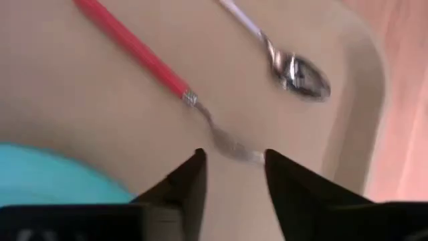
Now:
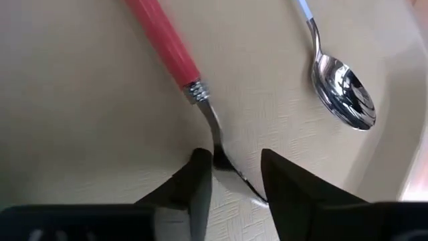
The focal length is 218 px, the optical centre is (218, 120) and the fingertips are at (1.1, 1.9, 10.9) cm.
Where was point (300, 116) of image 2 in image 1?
[272, 100]
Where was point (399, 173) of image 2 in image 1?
[370, 128]
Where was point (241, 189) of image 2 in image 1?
[239, 156]
